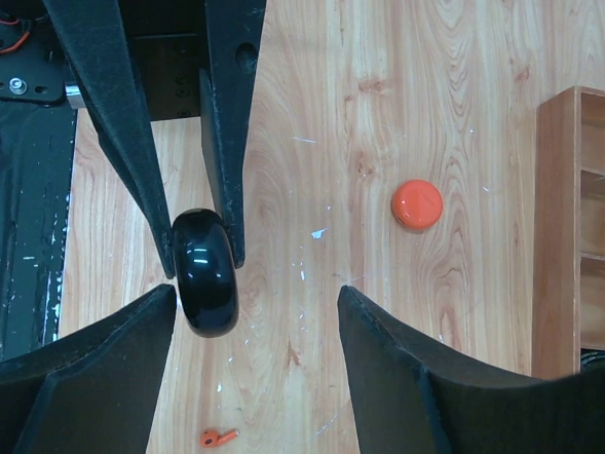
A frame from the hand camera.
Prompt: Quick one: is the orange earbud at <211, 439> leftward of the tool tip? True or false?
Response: True

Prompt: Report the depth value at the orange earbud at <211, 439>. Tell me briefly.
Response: Approximately 13.4 inches.

